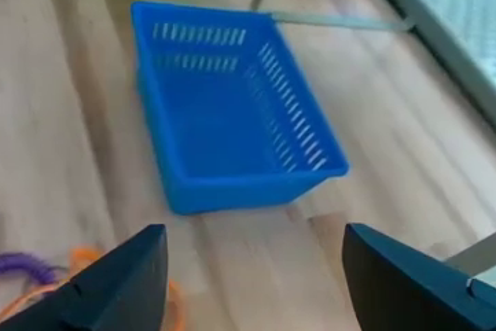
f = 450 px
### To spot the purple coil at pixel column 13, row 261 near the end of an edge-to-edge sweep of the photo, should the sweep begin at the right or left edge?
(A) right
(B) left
A

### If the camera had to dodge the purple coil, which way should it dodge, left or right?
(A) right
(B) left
A

